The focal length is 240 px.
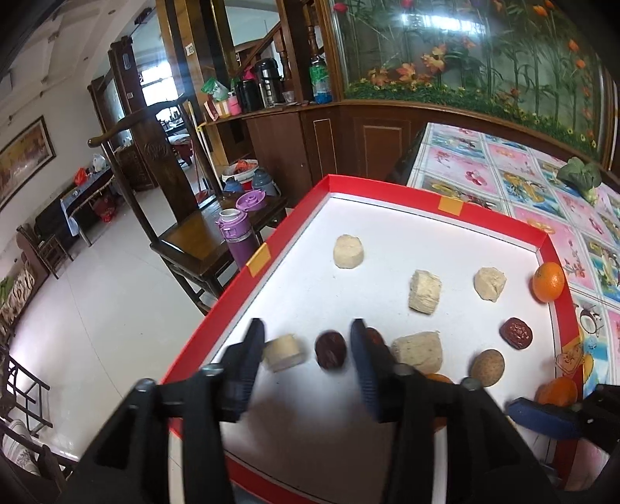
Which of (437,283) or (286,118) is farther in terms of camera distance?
(286,118)

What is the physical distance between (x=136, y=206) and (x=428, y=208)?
34.05 inches

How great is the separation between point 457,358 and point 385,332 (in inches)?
1.99

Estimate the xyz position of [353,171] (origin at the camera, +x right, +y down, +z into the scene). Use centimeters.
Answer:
(28.9, -56.8, 140.8)

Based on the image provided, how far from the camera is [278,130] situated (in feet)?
4.134

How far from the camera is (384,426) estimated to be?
9.8 cm

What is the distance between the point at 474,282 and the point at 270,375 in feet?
0.514

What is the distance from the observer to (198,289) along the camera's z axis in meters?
1.059

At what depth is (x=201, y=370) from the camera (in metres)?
0.072

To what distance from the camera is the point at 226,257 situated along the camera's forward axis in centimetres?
66.2

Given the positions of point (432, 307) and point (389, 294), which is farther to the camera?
point (389, 294)

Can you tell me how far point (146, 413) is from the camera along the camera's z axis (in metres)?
0.049

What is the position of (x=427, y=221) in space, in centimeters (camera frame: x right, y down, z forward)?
(11.5, -3.9, 20.7)

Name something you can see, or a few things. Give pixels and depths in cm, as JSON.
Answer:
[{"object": "dark red date", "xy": [330, 349], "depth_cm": 11.9}, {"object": "red-rimmed tray", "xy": [500, 221], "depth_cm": 17.3}]

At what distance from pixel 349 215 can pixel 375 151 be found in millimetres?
1225

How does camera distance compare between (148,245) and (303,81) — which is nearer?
(303,81)

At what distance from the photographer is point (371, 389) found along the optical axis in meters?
0.069

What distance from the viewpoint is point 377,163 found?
128.2 cm
